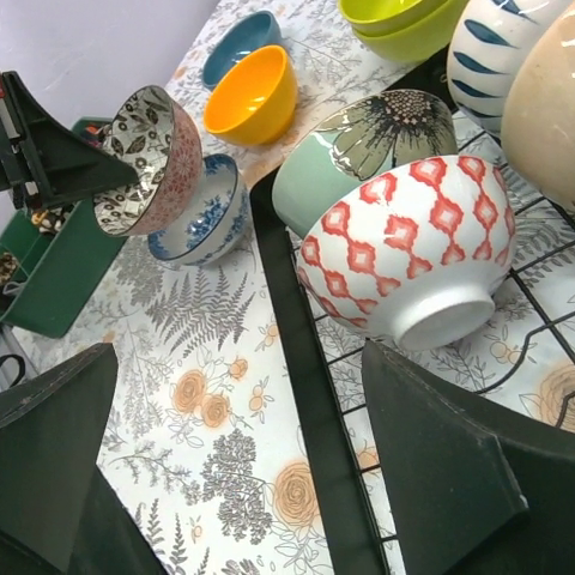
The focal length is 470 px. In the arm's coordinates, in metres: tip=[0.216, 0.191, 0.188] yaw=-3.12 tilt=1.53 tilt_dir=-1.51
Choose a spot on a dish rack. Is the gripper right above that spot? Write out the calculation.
Dish rack: at (363, 544)
Going straight down, the gripper lands at: (440, 474)
Gap right in the picture ≈ -0.034 m
Gap up in the picture ≈ -0.035 m
Picture right, in the arm's axes = (cos(yaw), sin(yaw)) = (cos(-3.12), sin(-3.12)) = (-1.000, -0.022)
Picture up, in the arm's axes = (-sin(yaw), cos(yaw)) = (0.022, -1.000)
Move = gap right × picture right + gap up × picture up = -0.034 × (-1.000, -0.022) + (-0.035) × (0.022, -1.000) = (0.033, 0.036) m
Target = tip + move = (0.216, 0.191) + (0.033, 0.036) = (0.249, 0.227) m
Length of the move = √(0.033² + 0.036²) = 0.049 m
Lined up (within 0.02 m)? 0.049 ≥ 0.02, so no
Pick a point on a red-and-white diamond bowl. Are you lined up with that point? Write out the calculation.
Red-and-white diamond bowl: at (407, 256)
Going straight down, the gripper lands at: (440, 474)
Gap right in the picture ≈ 0.040 m (measured parallel to the ground, though from here the point appears left of the landing spot)
Gap up in the picture ≈ 0.063 m
Picture right, in the arm's axes = (cos(yaw), sin(yaw)) = (cos(-3.12), sin(-3.12)) = (-1.000, -0.022)
Picture up, in the arm's axes = (-sin(yaw), cos(yaw)) = (0.022, -1.000)
Move = gap right × picture right + gap up × picture up = 0.040 × (-1.000, -0.022) + 0.063 × (0.022, -1.000) = (-0.039, -0.064) m
Target = tip + move = (0.216, 0.191) + (-0.039, -0.064) = (0.177, 0.127) m
Length of the move = √((-0.039)² + (-0.064)²) = 0.075 m
Lined up (within 0.02 m)? 0.075 ≥ 0.02, so no
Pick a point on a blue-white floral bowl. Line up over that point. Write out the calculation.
Blue-white floral bowl: at (213, 203)
Going straight down, the gripper lands at: (440, 474)
Gap right in the picture ≈ -0.159 m
Gap up in the picture ≈ 0.298 m
Picture right, in the arm's axes = (cos(yaw), sin(yaw)) = (cos(-3.12), sin(-3.12)) = (-1.000, -0.022)
Picture up, in the arm's axes = (-sin(yaw), cos(yaw)) = (0.022, -1.000)
Move = gap right × picture right + gap up × picture up = -0.159 × (-1.000, -0.022) + 0.298 × (0.022, -1.000) = (0.166, -0.295) m
Target = tip + move = (0.216, 0.191) + (0.166, -0.295) = (0.382, -0.104) m
Length of the move = √(0.166² + (-0.295)²) = 0.338 m
Lined up already (within 0.02 m)? 0.338 ≥ 0.02, so no
